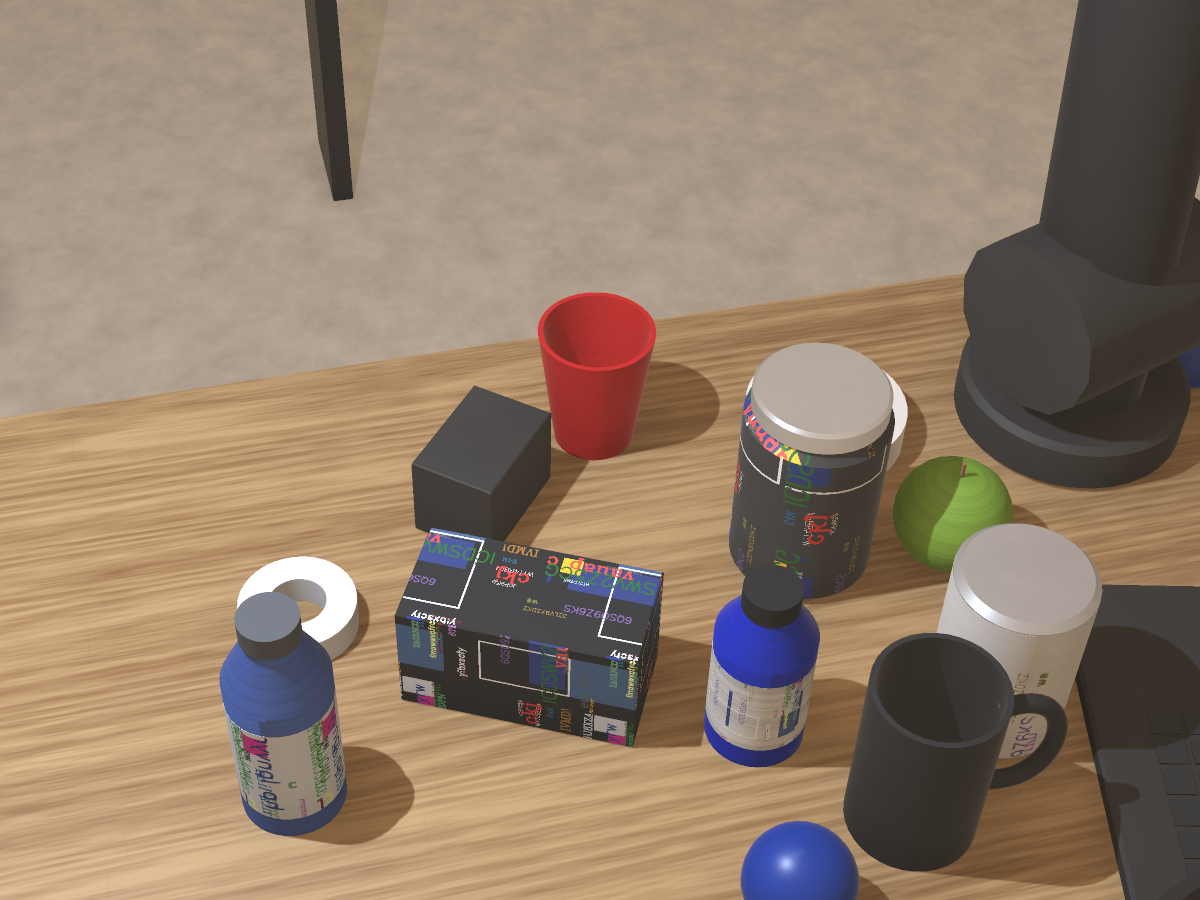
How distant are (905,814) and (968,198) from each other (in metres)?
2.110

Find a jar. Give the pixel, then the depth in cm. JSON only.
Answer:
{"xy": [812, 465], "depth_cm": 96.8}

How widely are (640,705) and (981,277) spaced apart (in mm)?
334

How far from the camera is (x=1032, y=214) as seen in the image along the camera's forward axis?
285.6cm

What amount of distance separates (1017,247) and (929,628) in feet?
0.729

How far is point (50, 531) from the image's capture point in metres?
1.071

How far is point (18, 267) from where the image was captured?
2703 mm

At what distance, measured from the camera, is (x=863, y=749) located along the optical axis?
0.896 metres

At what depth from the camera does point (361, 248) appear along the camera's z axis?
2.754m

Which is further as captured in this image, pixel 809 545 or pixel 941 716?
pixel 809 545

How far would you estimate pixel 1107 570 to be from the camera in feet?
3.516

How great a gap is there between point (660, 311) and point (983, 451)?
61.15 inches

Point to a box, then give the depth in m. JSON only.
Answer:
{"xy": [482, 466], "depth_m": 1.041}

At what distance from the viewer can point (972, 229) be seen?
282.6cm

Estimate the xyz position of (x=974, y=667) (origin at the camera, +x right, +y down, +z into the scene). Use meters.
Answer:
(0.183, 0.106, 0.901)

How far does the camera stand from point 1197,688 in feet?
3.271

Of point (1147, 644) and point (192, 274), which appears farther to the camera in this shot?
point (192, 274)

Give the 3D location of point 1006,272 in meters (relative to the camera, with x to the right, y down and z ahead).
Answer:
(0.235, -0.103, 1.069)

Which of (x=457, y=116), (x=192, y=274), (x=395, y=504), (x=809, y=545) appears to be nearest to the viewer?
(x=809, y=545)
